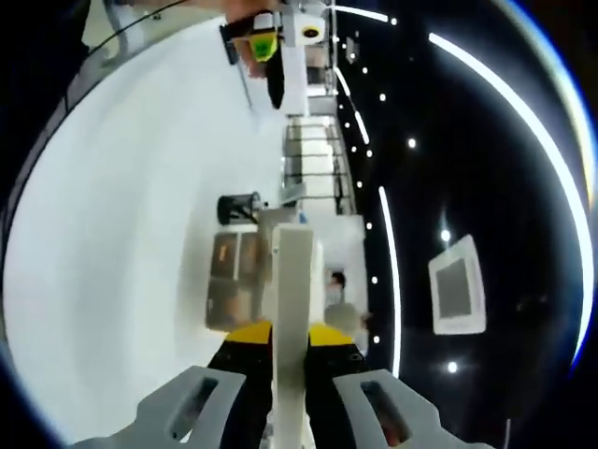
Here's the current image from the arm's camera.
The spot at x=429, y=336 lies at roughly 2.25 metres from the camera.
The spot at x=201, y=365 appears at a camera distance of 0.32 metres.
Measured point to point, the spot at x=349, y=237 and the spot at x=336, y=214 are 0.70 metres apart.
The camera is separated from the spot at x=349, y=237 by 5.18 metres.
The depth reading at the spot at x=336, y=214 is 5.27 metres.
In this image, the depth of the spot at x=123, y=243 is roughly 0.18 metres.
